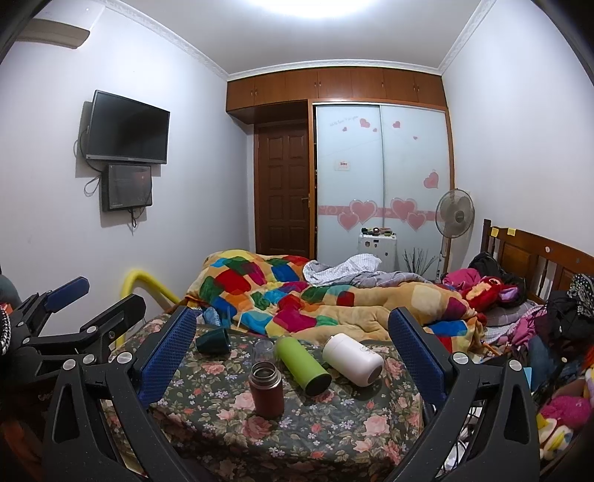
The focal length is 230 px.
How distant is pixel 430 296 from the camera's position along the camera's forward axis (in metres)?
0.770

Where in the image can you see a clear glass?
[264,350]

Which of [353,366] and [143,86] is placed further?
[143,86]

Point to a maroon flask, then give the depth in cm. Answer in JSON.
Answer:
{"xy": [266, 389], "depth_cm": 33.8}

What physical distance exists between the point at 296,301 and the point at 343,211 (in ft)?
5.252

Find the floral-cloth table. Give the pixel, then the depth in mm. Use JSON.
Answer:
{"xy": [334, 419], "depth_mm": 354}

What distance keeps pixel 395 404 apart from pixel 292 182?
2.925 m

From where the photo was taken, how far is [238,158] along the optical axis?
9.370ft

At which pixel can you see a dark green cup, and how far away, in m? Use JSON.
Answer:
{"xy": [214, 341], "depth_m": 0.547}

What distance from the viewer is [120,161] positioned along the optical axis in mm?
1113

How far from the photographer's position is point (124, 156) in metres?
1.117

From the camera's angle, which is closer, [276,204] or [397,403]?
[397,403]

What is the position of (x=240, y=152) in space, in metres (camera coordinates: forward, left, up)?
(2.896, 0.666, 1.267)

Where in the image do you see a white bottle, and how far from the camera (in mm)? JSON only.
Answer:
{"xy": [353, 359], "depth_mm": 441}

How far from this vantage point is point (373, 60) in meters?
1.824

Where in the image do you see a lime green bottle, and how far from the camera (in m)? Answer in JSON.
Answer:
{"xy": [303, 365], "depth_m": 0.456}

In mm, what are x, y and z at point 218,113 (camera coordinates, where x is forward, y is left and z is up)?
(2262, 824, 1537)

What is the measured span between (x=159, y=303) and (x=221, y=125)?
2.029 metres

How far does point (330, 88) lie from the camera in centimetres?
205.3

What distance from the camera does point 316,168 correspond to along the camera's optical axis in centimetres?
233.4

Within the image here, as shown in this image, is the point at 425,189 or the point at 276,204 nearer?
the point at 425,189

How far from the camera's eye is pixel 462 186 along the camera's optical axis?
5.722 feet

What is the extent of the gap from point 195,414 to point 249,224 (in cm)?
304.9
